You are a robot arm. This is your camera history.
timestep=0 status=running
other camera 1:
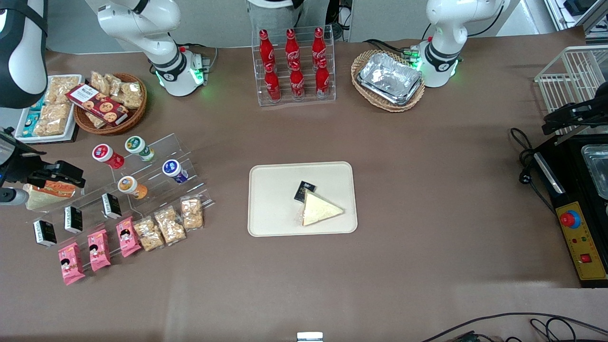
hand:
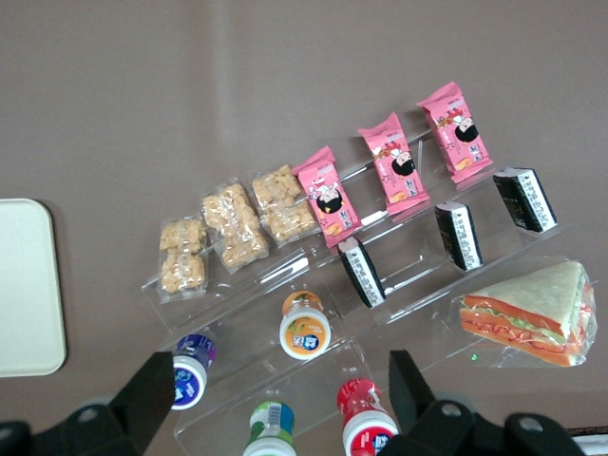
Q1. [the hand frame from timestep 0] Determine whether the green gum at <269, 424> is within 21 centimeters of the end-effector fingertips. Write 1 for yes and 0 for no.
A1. 0

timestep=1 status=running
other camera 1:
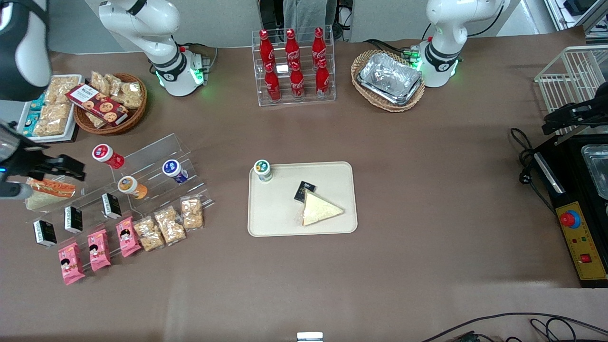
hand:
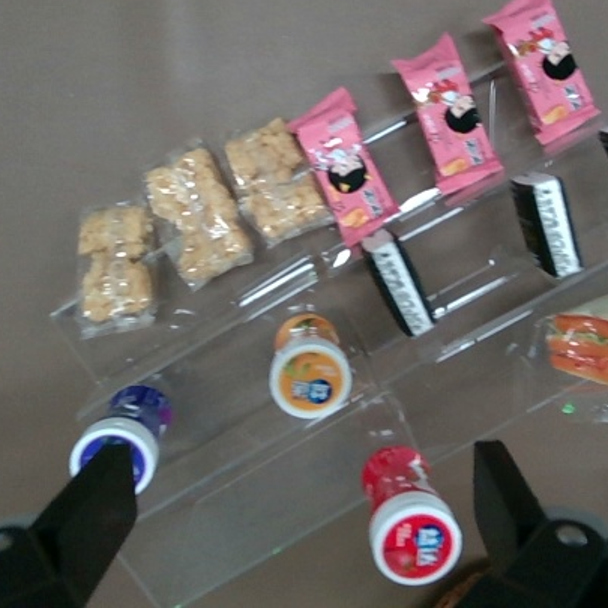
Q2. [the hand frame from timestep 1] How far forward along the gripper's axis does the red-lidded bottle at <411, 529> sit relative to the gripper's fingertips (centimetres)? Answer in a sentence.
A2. For the fingertips to be even with the red-lidded bottle at <411, 529>, the arm must advance 18.2 centimeters.

